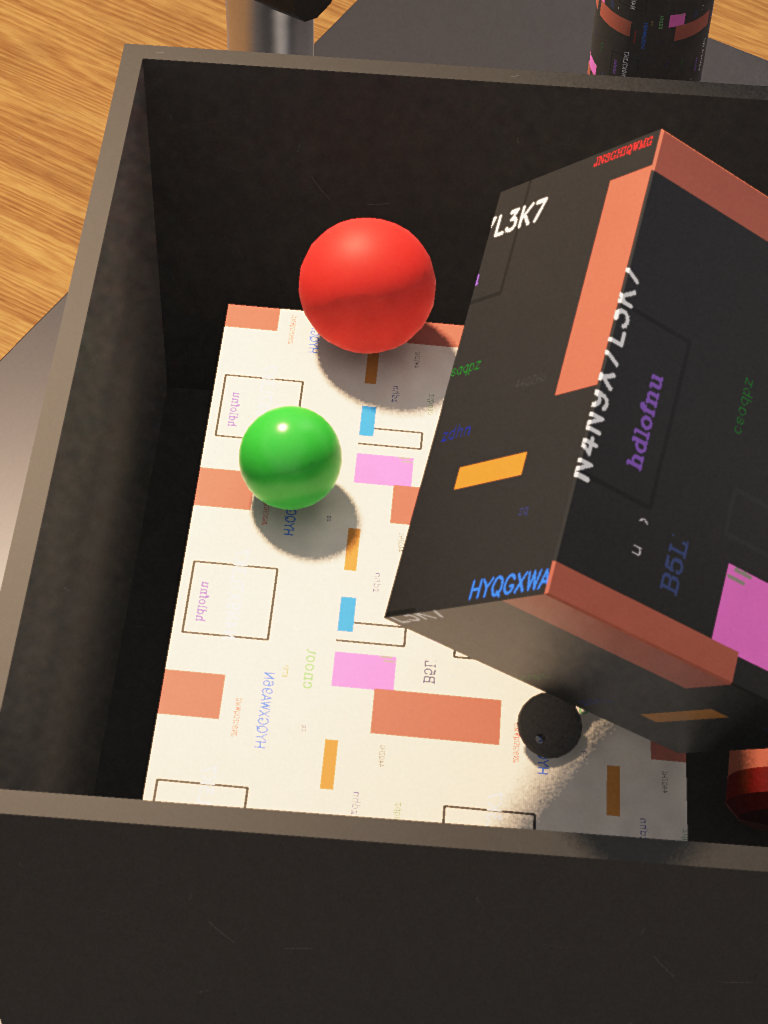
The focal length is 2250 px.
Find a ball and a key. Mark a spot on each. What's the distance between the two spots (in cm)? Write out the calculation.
Ball: pixel (290, 457), depth ≈ 90.6 cm
Key: pixel (549, 725), depth ≈ 86.0 cm
Offset across the image ≈ 14.5 cm
Depth offset = 90.6 - 86.0 = 4.6 cm
Distance = √(offset across the image² + depth offset²) = √(14.5² + 4.6²) = 15.2 cm
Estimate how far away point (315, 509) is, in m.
0.938
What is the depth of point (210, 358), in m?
1.148
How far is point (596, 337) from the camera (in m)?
0.756
